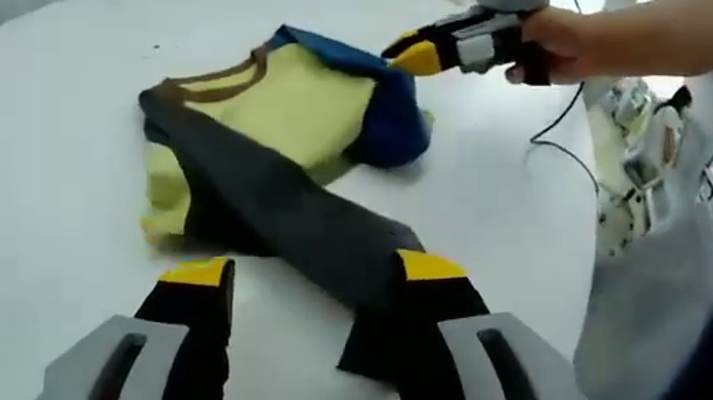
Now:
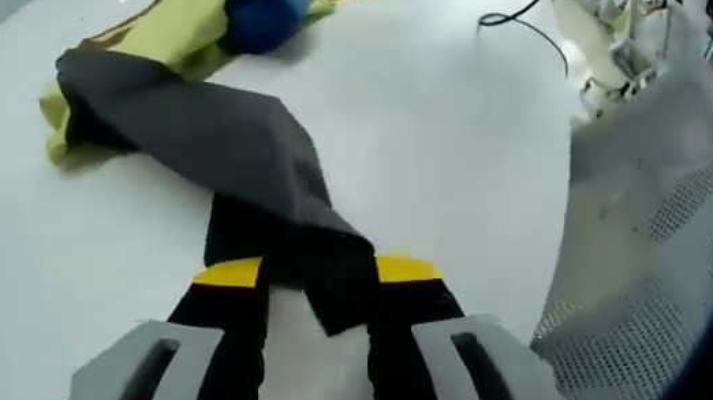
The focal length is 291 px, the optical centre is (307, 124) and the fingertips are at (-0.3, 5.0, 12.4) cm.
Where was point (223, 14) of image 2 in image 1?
[360, 122]
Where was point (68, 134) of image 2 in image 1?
[187, 226]
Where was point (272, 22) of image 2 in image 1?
[406, 144]
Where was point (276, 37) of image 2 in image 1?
[403, 157]
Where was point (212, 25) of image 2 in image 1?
[348, 131]
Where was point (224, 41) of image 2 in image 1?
[351, 148]
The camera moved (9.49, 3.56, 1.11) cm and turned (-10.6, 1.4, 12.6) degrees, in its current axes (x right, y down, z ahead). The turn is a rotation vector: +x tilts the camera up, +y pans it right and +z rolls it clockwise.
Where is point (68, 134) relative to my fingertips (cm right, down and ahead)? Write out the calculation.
In image 1: (187, 226)
Lens distortion: too large to triangulate
Depth ~ 14.4 cm
Right of the camera ~ -15.7 cm
Down from the camera ~ 0.6 cm
From the fingertips = (right, down, depth) - fingertips = (-15.7, 0.6, 14.4) - (-0.3, 5.0, 12.4) = (-15.4, -4.4, 2.0) cm
Between the fingers? no
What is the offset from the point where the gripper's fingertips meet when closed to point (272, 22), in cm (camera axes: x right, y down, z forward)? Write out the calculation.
In image 1: (406, 144)
Lens distortion: small
With the camera's turn undone = (406, 144) rotated by (10.6, -1.4, -12.6) degrees = (395, 69)
Parallax in x = 395 - 272 = 123 px
Pixels from centre = 395 - 307 = 88 px
Depth = (focal length * move right - pixels from centre * move ahead) / parallax = (291 * 9.49 - 88 * 1.11) / 123 = (2761.59 - 97.68) / 123 = 2663.91 / 123 = 21.7 cm
Right of the camera ~ -2.7 cm
Down from the camera ~ -8.0 cm
From the fingertips = (right, down, depth) - fingertips = (-2.7, -8.0, 21.7) - (-0.3, 5.0, 12.4) = (-2.4, -13.0, 9.3) cm
Between the fingers? no
